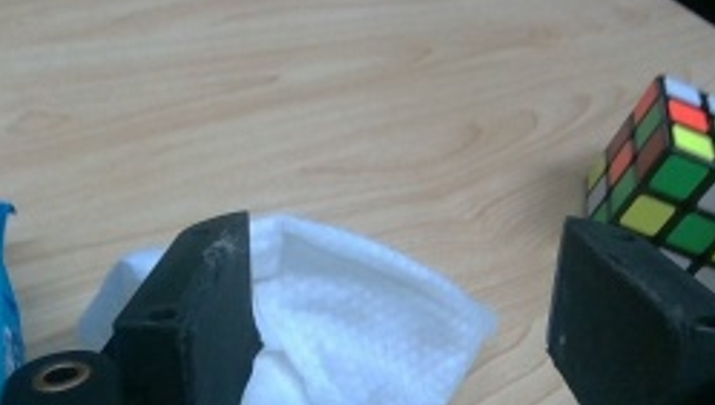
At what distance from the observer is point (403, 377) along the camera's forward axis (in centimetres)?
15.0

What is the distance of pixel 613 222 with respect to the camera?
0.785 ft

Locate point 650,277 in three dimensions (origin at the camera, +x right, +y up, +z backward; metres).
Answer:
(0.039, -0.010, -0.083)

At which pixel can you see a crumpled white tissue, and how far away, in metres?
[357,360], 0.140 metres

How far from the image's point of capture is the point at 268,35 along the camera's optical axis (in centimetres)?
30.6

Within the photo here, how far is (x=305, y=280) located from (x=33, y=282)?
0.085 meters

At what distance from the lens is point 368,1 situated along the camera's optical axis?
0.362m

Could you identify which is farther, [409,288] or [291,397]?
[409,288]

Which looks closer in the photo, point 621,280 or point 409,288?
point 621,280

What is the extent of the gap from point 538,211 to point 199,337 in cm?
21.2

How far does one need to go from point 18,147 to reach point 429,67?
198mm

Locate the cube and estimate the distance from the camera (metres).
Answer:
(693, 182), 0.218 metres

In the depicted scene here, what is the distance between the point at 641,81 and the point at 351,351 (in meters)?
0.320

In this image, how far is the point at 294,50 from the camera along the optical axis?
303 mm

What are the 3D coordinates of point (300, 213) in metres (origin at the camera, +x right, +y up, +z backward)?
(-0.021, -0.004, -0.223)

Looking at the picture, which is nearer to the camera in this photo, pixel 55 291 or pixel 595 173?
pixel 55 291

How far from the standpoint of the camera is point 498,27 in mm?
384

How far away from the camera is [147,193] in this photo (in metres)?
0.211

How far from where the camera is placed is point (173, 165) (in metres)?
0.224
